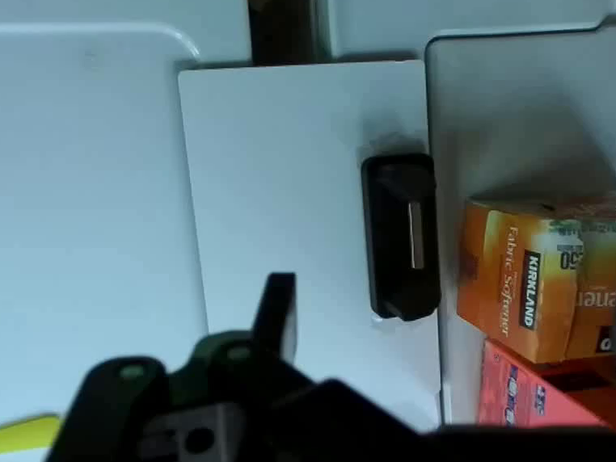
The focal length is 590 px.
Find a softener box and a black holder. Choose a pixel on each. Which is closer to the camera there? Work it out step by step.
Softener box: at (522, 286), depth: about 44.2 cm
Black holder: at (399, 236), depth: about 49.6 cm
Comparison: 44.2 < 49.6
Closer to the camera: softener box
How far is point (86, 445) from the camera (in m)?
0.09
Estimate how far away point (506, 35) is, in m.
0.52
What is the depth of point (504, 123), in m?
0.53
